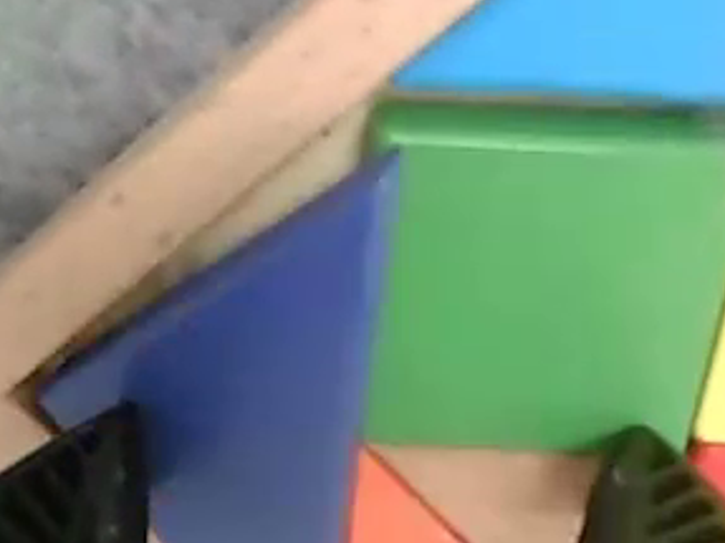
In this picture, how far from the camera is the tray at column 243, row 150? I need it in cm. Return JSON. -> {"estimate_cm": 10.8}
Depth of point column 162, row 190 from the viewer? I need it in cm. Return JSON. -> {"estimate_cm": 10.9}
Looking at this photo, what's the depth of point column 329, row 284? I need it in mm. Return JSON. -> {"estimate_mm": 105}
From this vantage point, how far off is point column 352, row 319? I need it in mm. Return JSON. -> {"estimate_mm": 106}
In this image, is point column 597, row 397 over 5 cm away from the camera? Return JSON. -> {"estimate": true}
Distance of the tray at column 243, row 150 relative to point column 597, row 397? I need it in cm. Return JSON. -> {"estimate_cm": 4.6}
